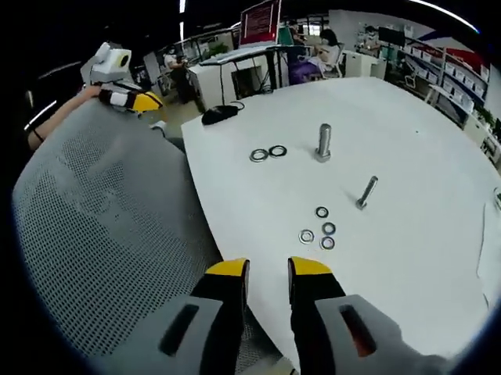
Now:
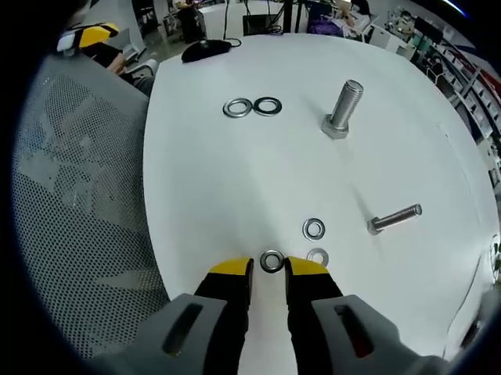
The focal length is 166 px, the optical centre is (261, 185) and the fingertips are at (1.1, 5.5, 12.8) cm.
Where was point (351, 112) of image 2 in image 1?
[328, 144]
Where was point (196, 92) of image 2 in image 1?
[225, 148]
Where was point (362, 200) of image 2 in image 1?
[348, 192]
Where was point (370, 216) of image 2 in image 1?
[356, 198]
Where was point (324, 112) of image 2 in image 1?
[313, 147]
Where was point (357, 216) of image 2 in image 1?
[346, 201]
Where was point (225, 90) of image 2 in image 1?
[244, 144]
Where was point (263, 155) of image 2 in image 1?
[281, 180]
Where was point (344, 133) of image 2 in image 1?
[328, 156]
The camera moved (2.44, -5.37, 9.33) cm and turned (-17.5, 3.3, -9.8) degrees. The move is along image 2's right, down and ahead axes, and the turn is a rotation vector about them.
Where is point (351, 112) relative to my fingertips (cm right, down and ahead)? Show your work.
Same point in image 1: (328, 144)
Lens distortion: too large to triangulate
Estimated depth ~ 13.7 cm
Right of the camera ~ 9.0 cm
Down from the camera ~ -7.4 cm
Offset = (right, down, depth) - fingertips = (9.0, -7.4, 13.7) - (1.1, 5.5, 12.8) = (7.9, -12.9, 0.9) cm
Between the fingers? no
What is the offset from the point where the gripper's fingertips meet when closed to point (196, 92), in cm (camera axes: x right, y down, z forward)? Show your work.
Same point in image 1: (225, 148)
Lens distortion: too large to triangulate
Estimated depth ~ 20.6 cm
Right of the camera ~ -9.7 cm
Down from the camera ~ -14.1 cm
Offset = (right, down, depth) - fingertips = (-9.7, -14.1, 20.6) - (1.1, 5.5, 12.8) = (-10.8, -19.6, 7.8) cm
Between the fingers? no
